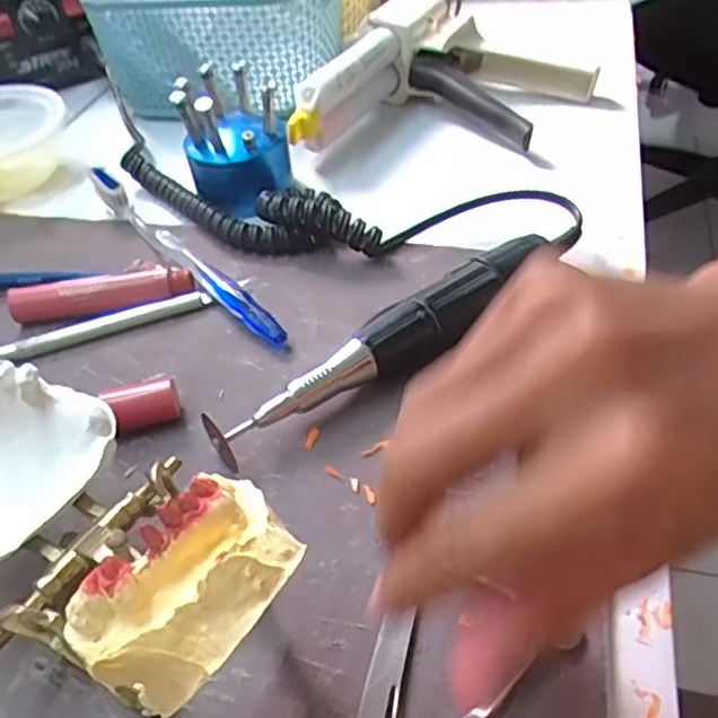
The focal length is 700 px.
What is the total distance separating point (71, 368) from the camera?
31.8 centimetres

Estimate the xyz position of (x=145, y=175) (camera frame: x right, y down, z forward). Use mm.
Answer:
(-130, -111, 425)

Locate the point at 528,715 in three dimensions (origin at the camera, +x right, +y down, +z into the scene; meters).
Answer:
(0.049, 0.102, 0.200)

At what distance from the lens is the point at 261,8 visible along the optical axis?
0.42 m

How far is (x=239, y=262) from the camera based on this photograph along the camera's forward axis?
37.0 cm

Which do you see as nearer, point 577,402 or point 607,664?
point 577,402

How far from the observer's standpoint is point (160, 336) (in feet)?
1.08

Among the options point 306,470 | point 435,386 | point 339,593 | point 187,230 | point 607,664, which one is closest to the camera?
point 435,386

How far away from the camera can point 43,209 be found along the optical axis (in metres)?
0.43

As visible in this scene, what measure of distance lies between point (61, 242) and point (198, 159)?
0.300 feet

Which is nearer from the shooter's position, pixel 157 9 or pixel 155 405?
pixel 155 405

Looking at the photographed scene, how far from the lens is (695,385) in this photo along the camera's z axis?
0.519 ft

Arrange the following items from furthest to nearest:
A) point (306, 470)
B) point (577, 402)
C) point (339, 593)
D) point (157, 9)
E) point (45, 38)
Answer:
point (45, 38) > point (157, 9) > point (306, 470) > point (339, 593) > point (577, 402)

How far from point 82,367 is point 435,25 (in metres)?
0.32

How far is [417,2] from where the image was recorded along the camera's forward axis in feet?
1.55

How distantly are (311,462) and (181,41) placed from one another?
0.32m

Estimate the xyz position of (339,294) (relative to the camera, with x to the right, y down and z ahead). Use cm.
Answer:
(-1.0, -3.2, 34.3)

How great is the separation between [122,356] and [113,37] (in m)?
0.26

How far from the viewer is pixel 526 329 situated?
167 mm

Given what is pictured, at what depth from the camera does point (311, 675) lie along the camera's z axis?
0.701ft

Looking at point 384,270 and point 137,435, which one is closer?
point 137,435

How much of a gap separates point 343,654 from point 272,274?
0.20m

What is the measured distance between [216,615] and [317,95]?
1.060ft
